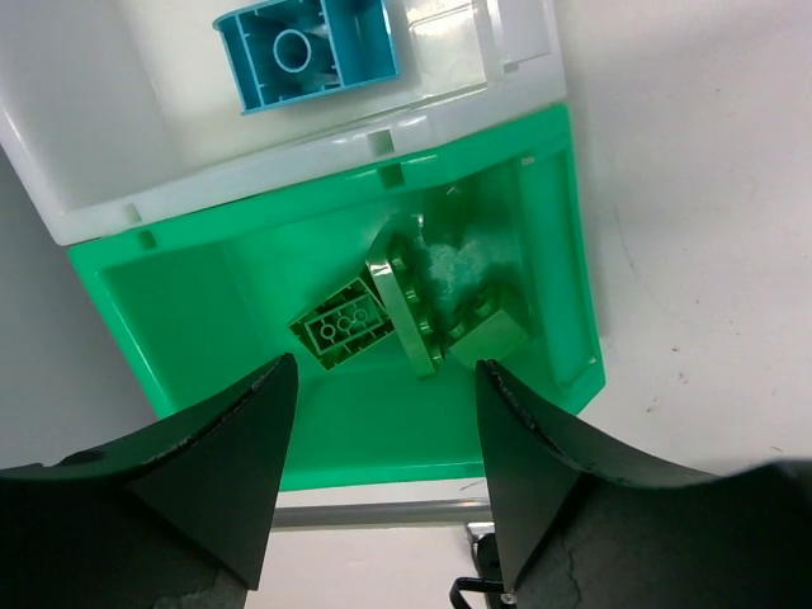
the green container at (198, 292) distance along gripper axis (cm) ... 6.3
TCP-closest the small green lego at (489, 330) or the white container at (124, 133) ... small green lego
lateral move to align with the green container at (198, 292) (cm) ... 8.7 left
